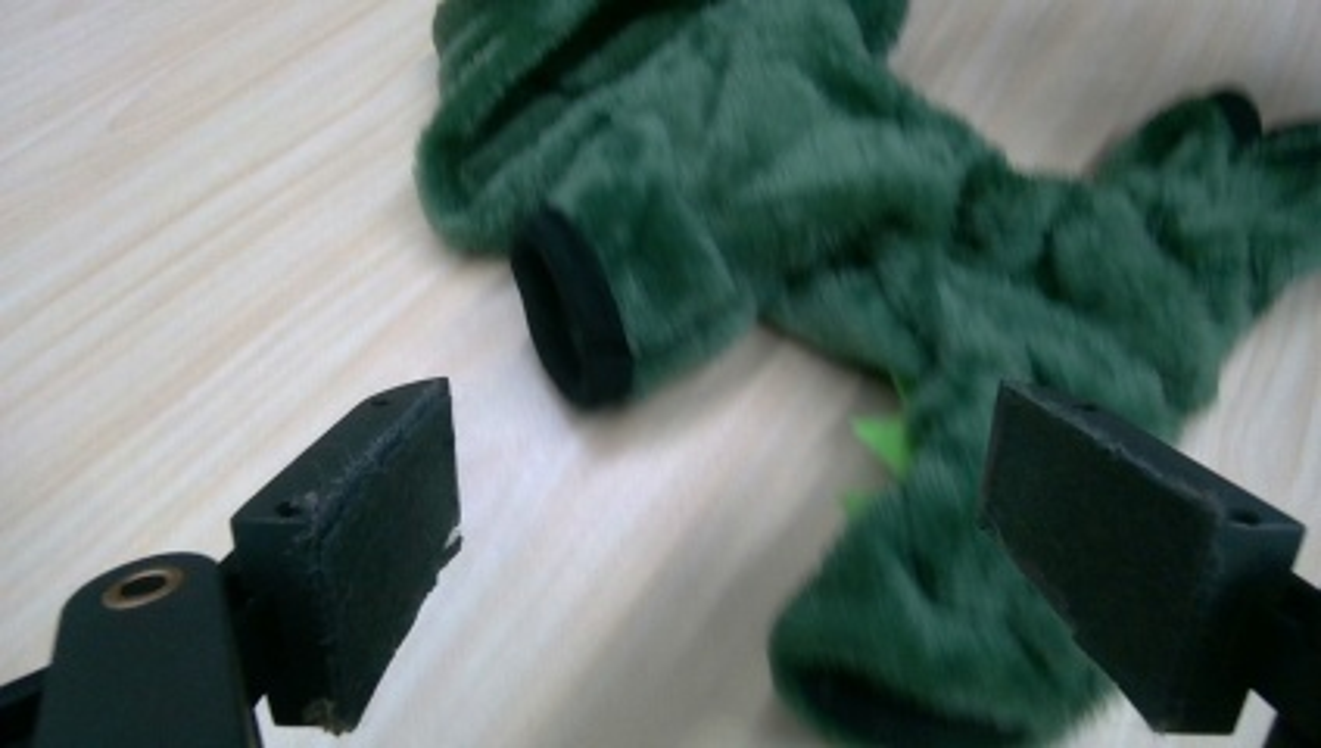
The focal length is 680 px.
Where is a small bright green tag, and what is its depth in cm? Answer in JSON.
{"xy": [886, 437], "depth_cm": 17.3}
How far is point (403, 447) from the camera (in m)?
0.075
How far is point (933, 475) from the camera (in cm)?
14.3
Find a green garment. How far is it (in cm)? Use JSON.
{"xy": [873, 204], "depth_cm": 16.9}
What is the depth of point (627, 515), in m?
0.166
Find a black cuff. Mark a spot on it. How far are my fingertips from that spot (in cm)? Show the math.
Where the fingertips would meet: pixel (718, 419), depth ~ 11.4 cm
Black cuff: pixel (574, 313), depth ~ 15.7 cm
Ahead = object depth - fingertip depth = 15.7 - 11.4 = 4.3 cm
Right of the fingertips ~ -2.9 cm
Down from the fingertips ~ -2.2 cm
Distance = sqrt(ahead**2 + right**2 + down**2) = sqrt(4.3**2 + (-2.9)**2 + (-2.2)**2) = 5.6 cm
